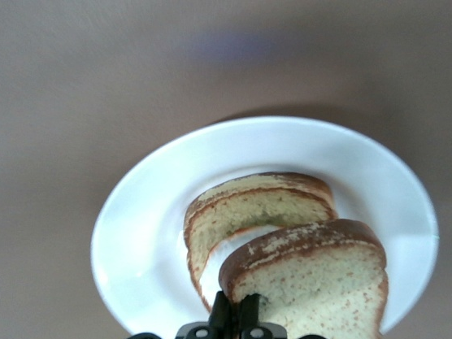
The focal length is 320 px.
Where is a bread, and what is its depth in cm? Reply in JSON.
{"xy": [271, 198], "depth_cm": 18.8}
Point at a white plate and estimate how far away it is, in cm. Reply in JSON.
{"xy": [141, 275], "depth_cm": 22.2}
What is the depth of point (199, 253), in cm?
18.8
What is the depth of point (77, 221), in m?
0.22
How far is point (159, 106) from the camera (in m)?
0.18
